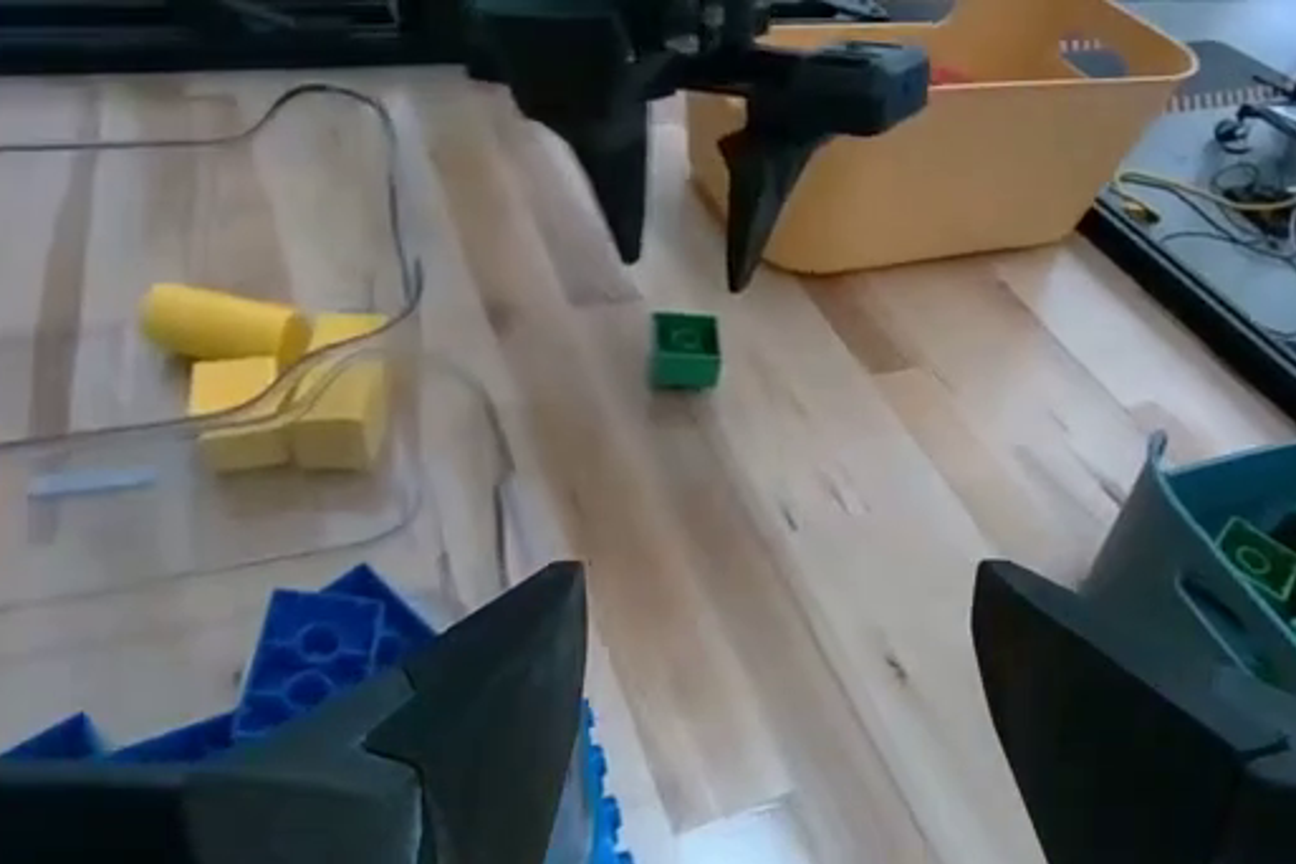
Tell me which of the blue block at (322, 627) and the green block at (685, 357) is more distant from the lens.
Answer:
the green block
I'd like to know the width of the green block at (685, 357). I need it in millimetres. No need to be exact.
Answer:
32 mm
Taking depth into account, what's the distance between the blue block at (322, 627) and the green block at (685, 357), in millimetres? No need to be exact.
Answer:
198 mm
I'd like the distance from the camera to the yellow block at (203, 324). I need it in millimetres. No need to be exact.
Answer:
338 mm
